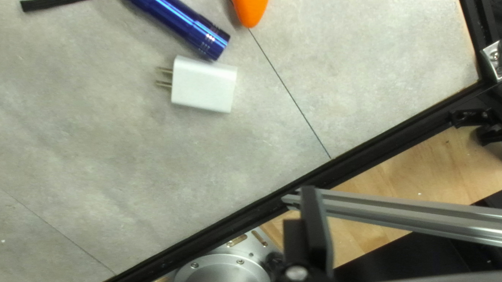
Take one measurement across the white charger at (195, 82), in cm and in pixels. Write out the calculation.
Real size ≈ 5.1 cm
Endpoints: (172, 78), (234, 90)
Size in pixels = √((234 - 172)² + (90 - 78)²) = 63 px
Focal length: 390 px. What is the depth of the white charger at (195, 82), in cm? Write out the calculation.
Distance from the camera = focal length × real size / size in pixels = 390 × 5.1 / 63 = 31.6 cm
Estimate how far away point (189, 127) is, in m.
0.373
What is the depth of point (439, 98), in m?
0.375
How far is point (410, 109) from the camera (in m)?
0.379
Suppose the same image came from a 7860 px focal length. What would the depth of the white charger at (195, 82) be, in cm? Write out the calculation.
Distance from the camera = focal length × real size / size in pixels = 7860 × 5.1 / 63 = 636.3 cm
